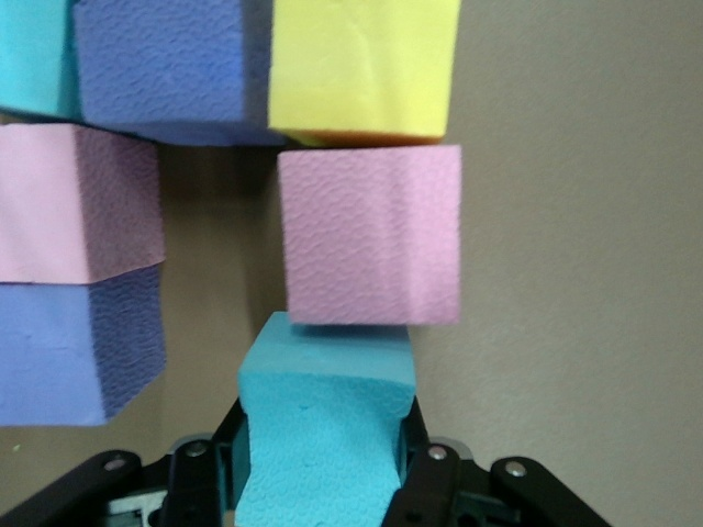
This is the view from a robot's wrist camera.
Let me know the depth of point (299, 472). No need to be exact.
The depth is 136mm.
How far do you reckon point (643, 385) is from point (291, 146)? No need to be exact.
Roughly 201mm.
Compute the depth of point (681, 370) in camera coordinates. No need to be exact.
It's about 198mm away.
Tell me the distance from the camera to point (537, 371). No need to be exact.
Its depth is about 205mm.
